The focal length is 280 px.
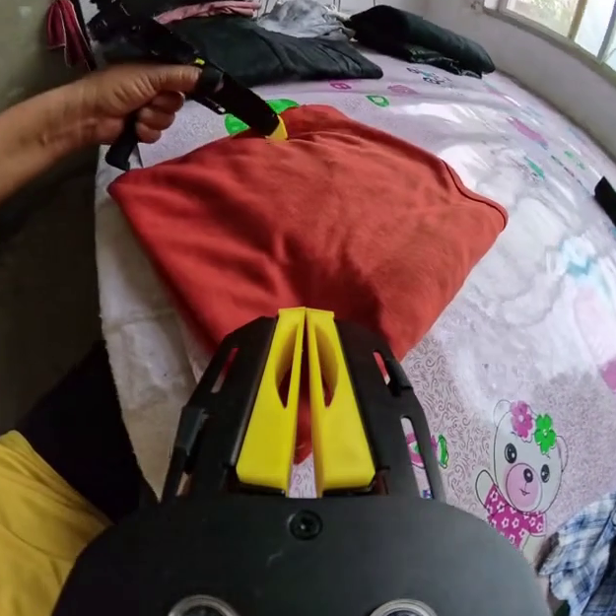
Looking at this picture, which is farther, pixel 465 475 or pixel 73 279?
pixel 73 279

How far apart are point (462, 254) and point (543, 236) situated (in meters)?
0.23

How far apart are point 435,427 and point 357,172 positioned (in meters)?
0.23

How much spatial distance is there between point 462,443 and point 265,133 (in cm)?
33.7

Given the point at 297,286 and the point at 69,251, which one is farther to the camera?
the point at 69,251

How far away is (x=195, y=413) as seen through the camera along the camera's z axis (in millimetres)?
71

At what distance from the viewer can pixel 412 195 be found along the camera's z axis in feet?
0.83

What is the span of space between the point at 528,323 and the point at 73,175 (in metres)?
2.38

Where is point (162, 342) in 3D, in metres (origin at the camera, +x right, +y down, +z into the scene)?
(-0.104, 0.025, 0.182)

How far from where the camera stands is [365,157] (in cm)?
26.9

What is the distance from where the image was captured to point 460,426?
0.18 m

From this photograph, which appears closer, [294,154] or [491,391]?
[491,391]

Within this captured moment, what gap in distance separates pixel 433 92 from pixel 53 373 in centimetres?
166.3

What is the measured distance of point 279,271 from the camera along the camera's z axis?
19.5cm

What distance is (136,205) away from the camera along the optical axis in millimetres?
210

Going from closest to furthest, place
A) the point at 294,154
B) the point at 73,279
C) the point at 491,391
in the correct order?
the point at 491,391
the point at 294,154
the point at 73,279

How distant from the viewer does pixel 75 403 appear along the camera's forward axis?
0.30 metres

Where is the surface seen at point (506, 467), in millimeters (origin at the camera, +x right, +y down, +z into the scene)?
(157, 125, 164)

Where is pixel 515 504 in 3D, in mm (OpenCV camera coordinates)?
(166, 154, 149)

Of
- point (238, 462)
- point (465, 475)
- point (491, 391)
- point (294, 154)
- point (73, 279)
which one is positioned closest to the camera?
point (238, 462)

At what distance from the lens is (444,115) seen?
0.45 m

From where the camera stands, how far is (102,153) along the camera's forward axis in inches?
11.78

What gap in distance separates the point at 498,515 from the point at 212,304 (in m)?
0.27
